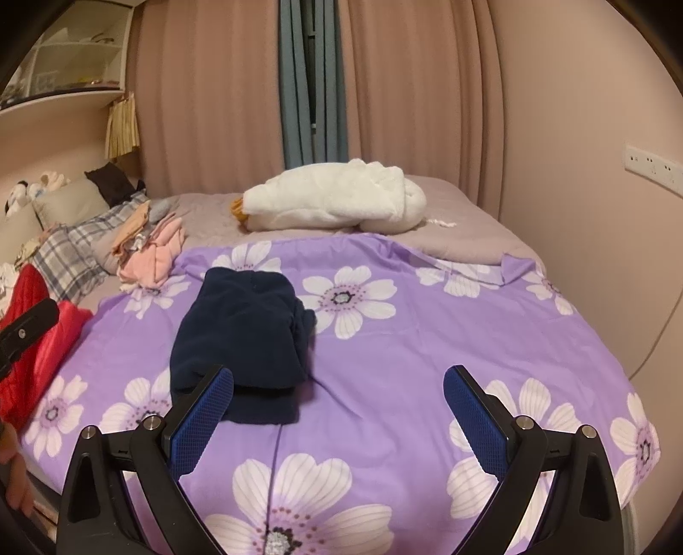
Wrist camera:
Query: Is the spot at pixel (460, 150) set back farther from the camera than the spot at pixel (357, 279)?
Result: Yes
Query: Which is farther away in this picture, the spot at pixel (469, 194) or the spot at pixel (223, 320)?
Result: The spot at pixel (469, 194)
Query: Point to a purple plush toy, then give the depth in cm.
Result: Not found
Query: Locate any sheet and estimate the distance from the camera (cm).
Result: (427, 341), 43.8 cm
